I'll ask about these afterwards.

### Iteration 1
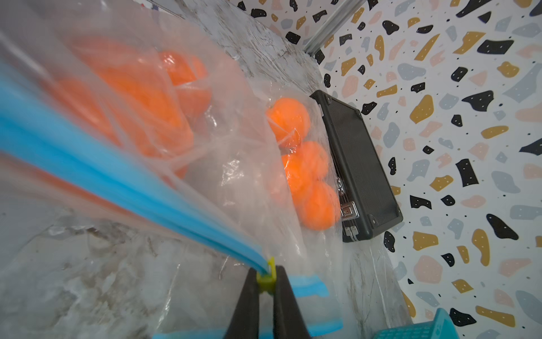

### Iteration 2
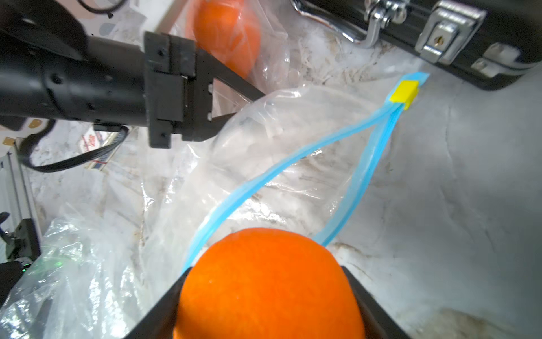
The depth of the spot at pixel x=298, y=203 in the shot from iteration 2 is 0.179 metres.
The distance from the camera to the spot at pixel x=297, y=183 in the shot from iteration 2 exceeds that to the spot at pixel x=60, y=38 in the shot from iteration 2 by 0.079 metres.
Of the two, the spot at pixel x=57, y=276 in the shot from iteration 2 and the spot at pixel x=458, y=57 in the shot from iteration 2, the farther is the spot at pixel x=57, y=276 in the shot from iteration 2.
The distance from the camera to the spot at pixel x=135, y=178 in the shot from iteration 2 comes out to 0.267 metres.
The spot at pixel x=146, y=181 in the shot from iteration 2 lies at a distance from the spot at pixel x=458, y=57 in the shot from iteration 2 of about 0.335 metres.
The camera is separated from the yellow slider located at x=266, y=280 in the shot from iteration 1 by 0.085 metres.
